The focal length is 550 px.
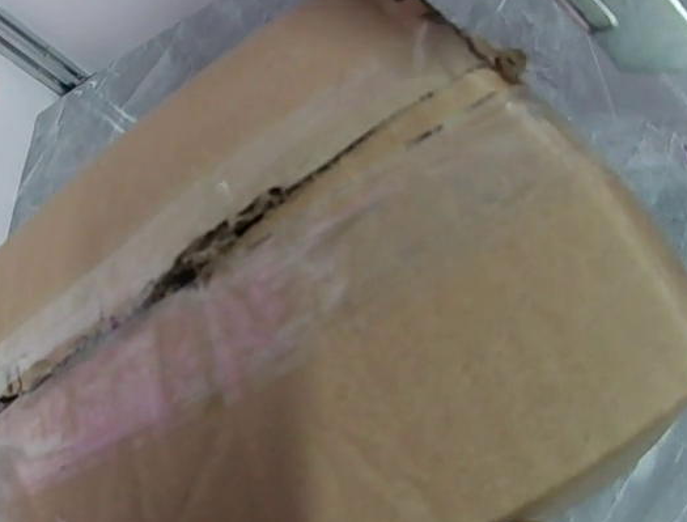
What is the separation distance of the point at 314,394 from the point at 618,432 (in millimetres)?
51

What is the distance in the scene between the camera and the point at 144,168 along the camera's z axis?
141 millimetres

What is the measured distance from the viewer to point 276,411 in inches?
3.66

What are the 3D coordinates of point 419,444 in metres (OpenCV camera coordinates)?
(0.012, 0.028, 0.082)

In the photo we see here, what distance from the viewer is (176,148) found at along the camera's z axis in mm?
137

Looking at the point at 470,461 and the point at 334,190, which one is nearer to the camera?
the point at 470,461

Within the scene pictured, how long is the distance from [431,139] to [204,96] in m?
0.070

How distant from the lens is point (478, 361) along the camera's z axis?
0.083m

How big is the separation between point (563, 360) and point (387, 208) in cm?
4.0

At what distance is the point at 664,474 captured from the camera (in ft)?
0.610

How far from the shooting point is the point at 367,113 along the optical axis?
0.353 feet

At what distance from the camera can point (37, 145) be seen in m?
0.531

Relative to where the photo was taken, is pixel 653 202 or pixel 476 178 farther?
pixel 653 202

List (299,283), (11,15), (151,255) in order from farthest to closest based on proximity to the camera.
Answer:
(11,15) → (151,255) → (299,283)

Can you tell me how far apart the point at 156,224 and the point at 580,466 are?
0.106 metres

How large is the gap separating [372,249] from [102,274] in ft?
0.239

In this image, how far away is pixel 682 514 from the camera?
0.573 ft

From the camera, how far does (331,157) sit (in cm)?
10.8

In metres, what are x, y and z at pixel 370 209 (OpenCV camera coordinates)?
(0.005, -0.009, 0.099)

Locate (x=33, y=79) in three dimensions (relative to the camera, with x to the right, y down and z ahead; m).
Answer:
(-0.369, -0.229, 0.565)

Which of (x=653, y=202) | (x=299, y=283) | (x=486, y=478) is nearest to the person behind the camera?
(x=486, y=478)

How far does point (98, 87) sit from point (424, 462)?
0.549m
